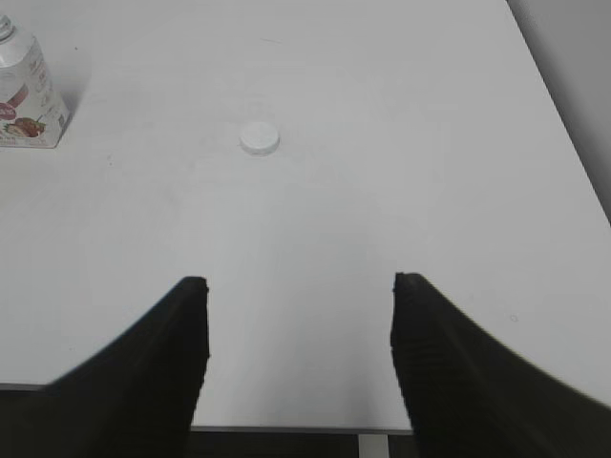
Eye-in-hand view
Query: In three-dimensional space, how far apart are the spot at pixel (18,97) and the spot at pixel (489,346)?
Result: 17.9 inches.
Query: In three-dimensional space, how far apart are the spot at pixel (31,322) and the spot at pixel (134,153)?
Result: 7.1 inches.
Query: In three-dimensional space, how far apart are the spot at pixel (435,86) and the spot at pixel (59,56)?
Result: 17.2 inches.
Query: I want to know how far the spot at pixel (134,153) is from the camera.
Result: 18.0 inches.
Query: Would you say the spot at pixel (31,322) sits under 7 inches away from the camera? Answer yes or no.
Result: No.
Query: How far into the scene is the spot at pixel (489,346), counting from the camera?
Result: 3.3 inches.
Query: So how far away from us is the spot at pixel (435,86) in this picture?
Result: 22.1 inches.
